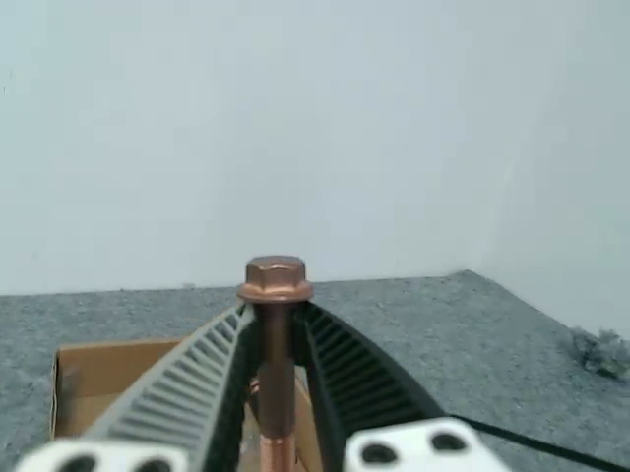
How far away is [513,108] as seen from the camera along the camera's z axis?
736 millimetres

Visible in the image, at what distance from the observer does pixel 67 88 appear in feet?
1.61

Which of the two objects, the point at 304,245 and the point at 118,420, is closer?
the point at 118,420

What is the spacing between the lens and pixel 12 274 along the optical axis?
0.55 metres

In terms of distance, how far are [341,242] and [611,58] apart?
19.38 inches

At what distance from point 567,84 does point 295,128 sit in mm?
458

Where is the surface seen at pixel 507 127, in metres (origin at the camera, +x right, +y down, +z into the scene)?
(0.324, -0.192, 0.748)

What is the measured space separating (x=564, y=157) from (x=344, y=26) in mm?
428

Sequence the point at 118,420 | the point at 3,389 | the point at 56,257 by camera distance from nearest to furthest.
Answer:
the point at 118,420, the point at 3,389, the point at 56,257

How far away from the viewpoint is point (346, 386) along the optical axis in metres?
0.09

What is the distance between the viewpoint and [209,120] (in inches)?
22.01

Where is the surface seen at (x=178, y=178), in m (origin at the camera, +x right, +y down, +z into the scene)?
(-0.176, -0.081, 0.576)

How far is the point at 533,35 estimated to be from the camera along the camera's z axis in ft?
2.26

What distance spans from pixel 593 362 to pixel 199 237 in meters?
0.57

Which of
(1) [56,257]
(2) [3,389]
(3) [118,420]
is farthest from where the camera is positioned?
(1) [56,257]

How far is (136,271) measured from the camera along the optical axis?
610 mm

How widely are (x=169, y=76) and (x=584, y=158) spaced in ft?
2.06

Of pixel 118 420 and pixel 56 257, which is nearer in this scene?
pixel 118 420

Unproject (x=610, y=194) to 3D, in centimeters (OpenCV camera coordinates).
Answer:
(45.1, -7.2, 67.7)

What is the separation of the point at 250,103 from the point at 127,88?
0.474ft

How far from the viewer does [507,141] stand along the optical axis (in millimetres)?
761

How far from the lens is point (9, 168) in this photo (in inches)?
19.74
